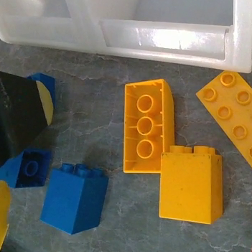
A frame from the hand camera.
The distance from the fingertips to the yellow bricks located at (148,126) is 109 millimetres.
